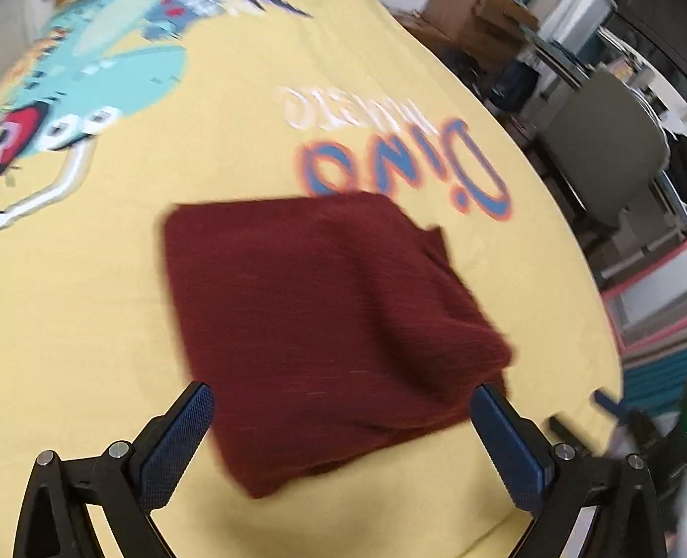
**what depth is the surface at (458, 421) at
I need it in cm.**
Approximately 25.2 cm

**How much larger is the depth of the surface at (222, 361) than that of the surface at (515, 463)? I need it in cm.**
Approximately 13.3 cm

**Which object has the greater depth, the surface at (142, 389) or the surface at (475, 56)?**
The surface at (475, 56)

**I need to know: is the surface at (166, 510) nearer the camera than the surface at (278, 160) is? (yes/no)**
Yes

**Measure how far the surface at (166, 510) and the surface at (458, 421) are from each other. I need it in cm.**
Approximately 27.1 cm

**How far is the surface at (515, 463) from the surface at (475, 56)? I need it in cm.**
Approximately 183.0 cm

